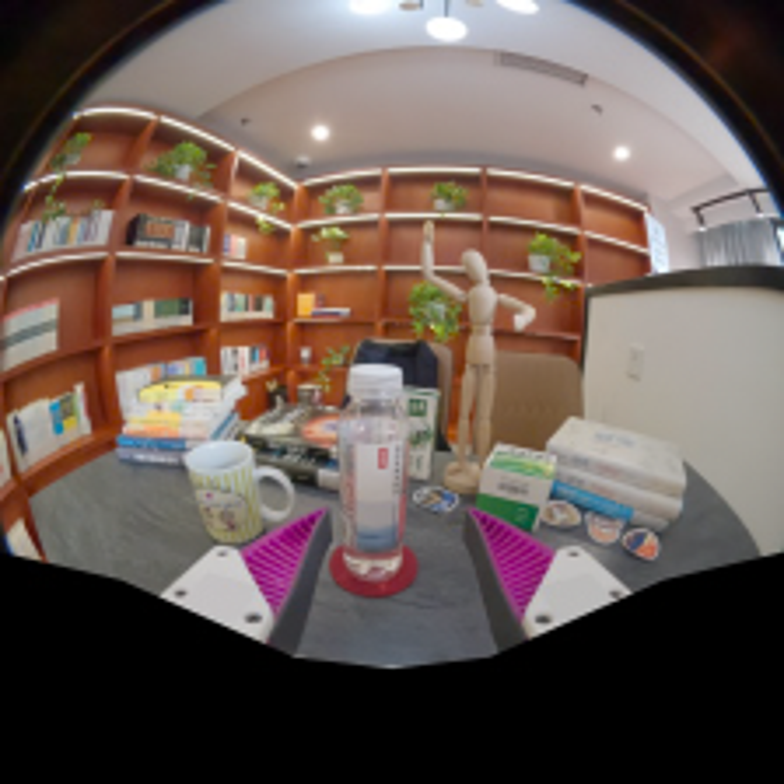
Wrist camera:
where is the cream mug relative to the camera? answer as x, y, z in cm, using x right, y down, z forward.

(-15.9, 8.0, 25.1)

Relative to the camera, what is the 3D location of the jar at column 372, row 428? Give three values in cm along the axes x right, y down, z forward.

(-1.5, 2.7, 21.3)

